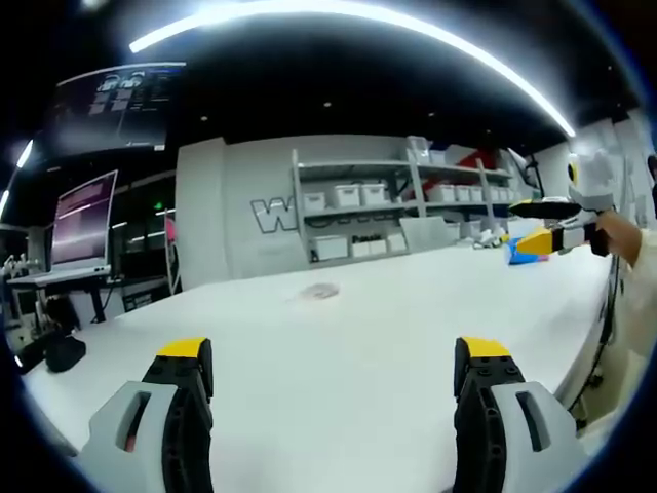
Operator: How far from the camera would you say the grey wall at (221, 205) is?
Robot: Approximately 249.0 cm.
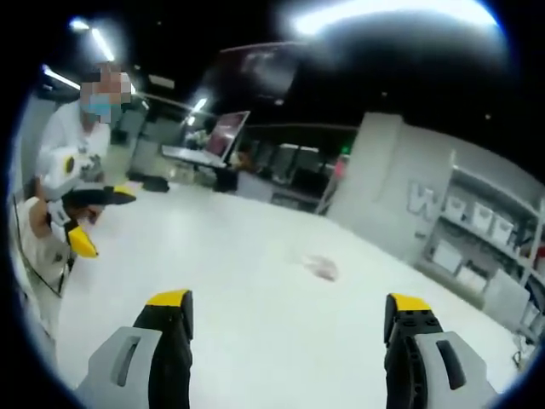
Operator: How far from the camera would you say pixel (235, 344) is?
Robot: Approximately 15.1 cm.
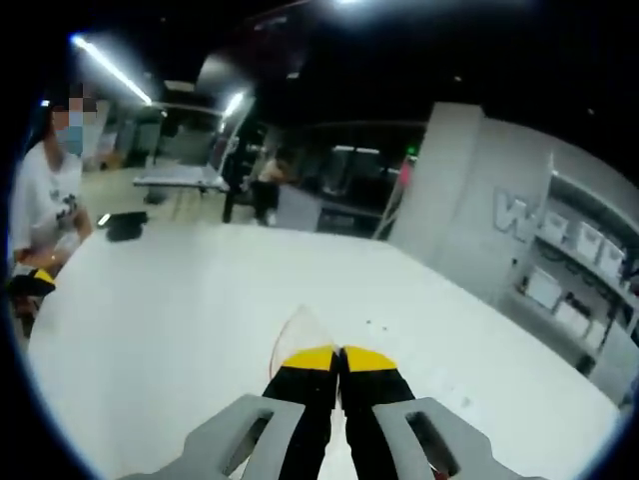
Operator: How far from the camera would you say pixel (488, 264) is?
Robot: Approximately 187.2 cm.
